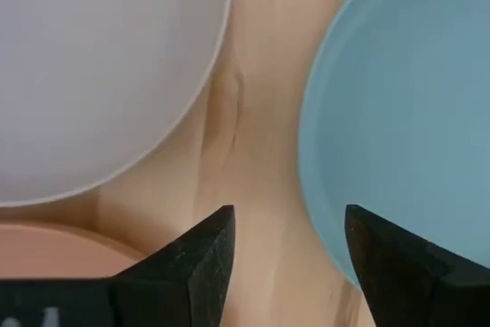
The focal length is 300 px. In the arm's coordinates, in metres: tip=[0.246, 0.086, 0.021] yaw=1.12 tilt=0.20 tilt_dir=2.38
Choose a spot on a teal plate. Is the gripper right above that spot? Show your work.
Teal plate: pixel (427, 141)
Where the gripper would land: (283, 193)
Offset right in the image ≈ 0.070 m
Offset up in the image ≈ 0.025 m
Image right, in the arm's axes = (cos(yaw), sin(yaw)) = (cos(1.12), sin(1.12)) = (0.436, 0.900)
Image up, in the arm's axes = (-sin(yaw), cos(yaw)) = (-0.900, 0.436)
Move = offset right * image right + offset up * image up = 0.070 * (0.436, 0.900) + 0.025 * (-0.900, 0.436) = (0.008, 0.074) m
New position = tip + move = (0.246, 0.086) + (0.008, 0.074) = (0.254, 0.160) m
Distance to move = sqrt(0.008^2 + 0.074^2) = 0.074 m
Lined up (within 0.02 m)? 0.074 >= 0.02, so no
